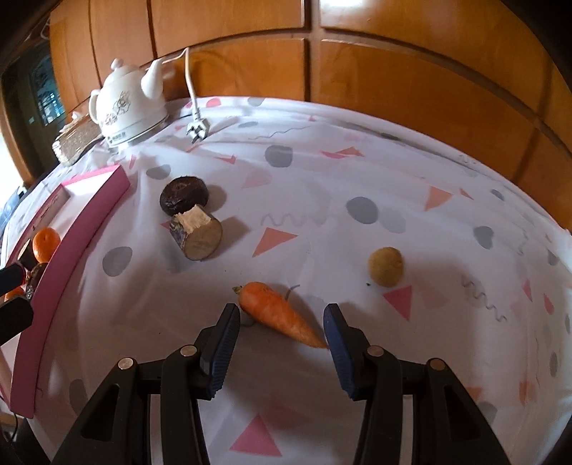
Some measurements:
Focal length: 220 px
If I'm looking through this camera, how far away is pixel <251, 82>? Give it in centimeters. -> Roughly 31.0 cm.
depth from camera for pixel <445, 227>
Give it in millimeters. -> Roughly 165 mm.
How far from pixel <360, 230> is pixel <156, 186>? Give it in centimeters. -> Roughly 20.5 cm.
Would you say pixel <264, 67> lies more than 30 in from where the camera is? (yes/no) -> No.
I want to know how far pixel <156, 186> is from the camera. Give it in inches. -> Roughly 7.8 in.
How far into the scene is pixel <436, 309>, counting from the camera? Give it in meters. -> Roughly 0.125 m.
